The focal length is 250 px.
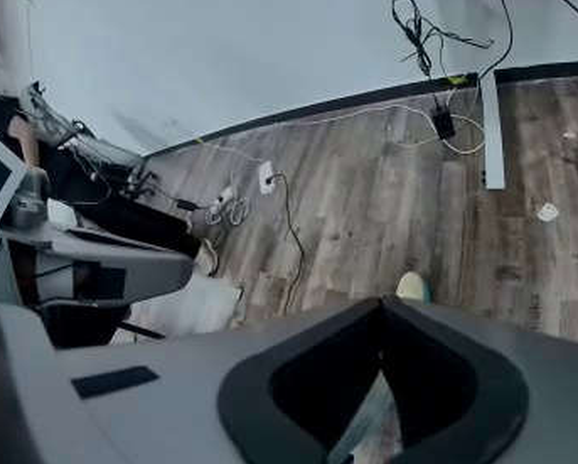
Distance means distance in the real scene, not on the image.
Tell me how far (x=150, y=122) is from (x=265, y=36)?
1993 mm

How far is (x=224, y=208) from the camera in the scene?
5.491 feet

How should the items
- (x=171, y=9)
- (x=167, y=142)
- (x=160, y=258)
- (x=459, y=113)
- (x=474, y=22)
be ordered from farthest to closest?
(x=167, y=142) > (x=171, y=9) > (x=459, y=113) > (x=474, y=22) > (x=160, y=258)

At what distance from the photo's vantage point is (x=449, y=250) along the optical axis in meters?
0.720

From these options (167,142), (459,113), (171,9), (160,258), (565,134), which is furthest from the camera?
(167,142)

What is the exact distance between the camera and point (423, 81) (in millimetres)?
912

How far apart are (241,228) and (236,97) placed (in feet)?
2.846

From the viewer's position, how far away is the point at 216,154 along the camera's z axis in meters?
2.113

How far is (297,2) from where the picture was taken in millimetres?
815

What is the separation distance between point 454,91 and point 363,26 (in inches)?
20.57

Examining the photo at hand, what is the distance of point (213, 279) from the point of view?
1.493 m

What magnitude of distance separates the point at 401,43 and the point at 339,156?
1.982ft

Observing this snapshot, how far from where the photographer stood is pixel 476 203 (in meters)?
0.693

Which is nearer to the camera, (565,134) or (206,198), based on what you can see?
(565,134)

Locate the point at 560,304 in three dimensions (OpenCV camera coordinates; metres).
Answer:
(0.698, 0.257, 0.449)

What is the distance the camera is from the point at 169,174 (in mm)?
2696

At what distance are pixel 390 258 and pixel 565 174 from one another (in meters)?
0.685

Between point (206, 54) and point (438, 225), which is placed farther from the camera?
point (206, 54)

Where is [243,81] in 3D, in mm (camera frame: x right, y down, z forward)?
(-327, -879, 1439)

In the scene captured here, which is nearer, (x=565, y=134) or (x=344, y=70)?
(x=565, y=134)

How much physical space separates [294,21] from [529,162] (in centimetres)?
114.6

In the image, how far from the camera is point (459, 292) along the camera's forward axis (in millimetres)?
664

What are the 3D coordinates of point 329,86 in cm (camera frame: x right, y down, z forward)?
(17.6, -76.0, 120.9)
